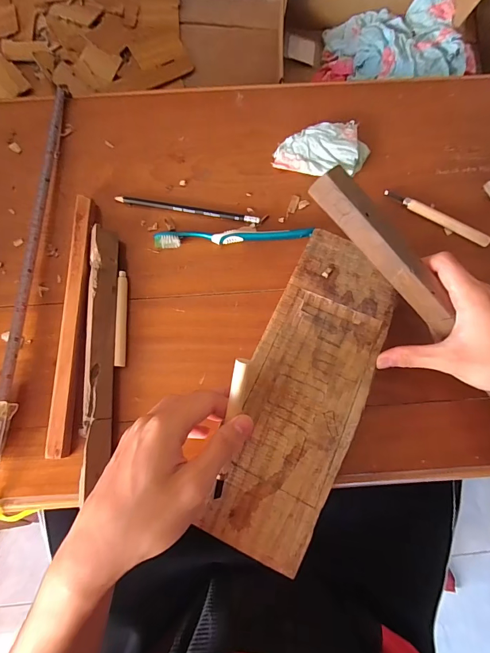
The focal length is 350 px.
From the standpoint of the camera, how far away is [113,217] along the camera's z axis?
16.18 inches

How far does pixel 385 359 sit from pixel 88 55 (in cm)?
71.5

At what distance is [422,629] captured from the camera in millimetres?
402

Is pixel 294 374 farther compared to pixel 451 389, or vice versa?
pixel 451 389

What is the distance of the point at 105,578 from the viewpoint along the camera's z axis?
20.3cm

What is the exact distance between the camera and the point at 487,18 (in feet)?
2.145

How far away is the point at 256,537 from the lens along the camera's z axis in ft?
0.965

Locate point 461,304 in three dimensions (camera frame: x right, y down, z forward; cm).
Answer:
(18.4, -1.8, 29.4)

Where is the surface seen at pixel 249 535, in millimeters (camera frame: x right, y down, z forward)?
(4, 178, 295)

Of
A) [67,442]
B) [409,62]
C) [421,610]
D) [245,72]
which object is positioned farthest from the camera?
[245,72]

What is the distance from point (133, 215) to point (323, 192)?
0.759 ft

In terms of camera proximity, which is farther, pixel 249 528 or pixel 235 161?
pixel 235 161

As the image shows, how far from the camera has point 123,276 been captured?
38.8cm

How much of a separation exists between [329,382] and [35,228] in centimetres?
36.4

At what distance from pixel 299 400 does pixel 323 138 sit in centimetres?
31.9

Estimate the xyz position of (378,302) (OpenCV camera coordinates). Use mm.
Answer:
(134, -25, 347)

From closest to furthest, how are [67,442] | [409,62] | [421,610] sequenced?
[67,442] → [421,610] → [409,62]

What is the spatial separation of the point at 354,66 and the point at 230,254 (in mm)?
472

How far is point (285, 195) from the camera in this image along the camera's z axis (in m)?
0.420

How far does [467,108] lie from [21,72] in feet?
2.363

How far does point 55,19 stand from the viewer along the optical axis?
620 mm

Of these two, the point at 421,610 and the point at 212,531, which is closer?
the point at 212,531

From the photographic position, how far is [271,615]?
0.383 meters
